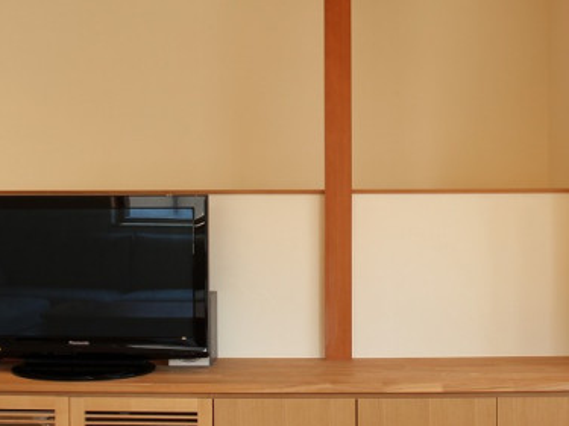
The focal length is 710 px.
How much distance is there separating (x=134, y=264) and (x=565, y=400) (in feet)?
6.14

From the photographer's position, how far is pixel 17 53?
430 cm

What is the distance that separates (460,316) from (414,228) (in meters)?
0.46

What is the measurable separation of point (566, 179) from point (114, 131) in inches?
102

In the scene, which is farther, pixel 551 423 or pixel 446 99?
pixel 446 99

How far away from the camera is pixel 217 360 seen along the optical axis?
3.30 metres

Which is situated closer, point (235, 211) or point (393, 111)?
point (235, 211)

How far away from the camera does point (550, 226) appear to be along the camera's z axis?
3.15 metres

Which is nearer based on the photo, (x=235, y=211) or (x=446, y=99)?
(x=235, y=211)

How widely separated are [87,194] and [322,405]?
1336 millimetres

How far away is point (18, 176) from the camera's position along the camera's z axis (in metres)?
4.32

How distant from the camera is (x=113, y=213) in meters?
3.09

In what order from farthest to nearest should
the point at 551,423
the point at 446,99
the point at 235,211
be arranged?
the point at 446,99 → the point at 235,211 → the point at 551,423

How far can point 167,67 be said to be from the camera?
4.23 meters

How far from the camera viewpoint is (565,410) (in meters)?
2.79

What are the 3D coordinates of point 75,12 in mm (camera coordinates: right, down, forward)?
(-1224, -1190, 4255)

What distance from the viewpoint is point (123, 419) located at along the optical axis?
9.73ft

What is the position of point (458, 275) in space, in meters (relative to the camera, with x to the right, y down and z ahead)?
(0.81, 0.28, 3.20)

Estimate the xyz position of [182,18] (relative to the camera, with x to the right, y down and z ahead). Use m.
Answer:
(-0.59, -1.15, 4.21)

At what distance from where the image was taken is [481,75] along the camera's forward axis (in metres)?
4.09

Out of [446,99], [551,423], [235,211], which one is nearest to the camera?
[551,423]

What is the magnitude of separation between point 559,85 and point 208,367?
2401 mm

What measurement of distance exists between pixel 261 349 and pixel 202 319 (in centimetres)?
39
